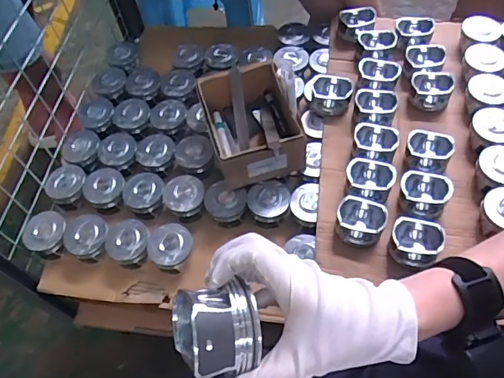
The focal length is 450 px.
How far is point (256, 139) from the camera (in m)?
0.78
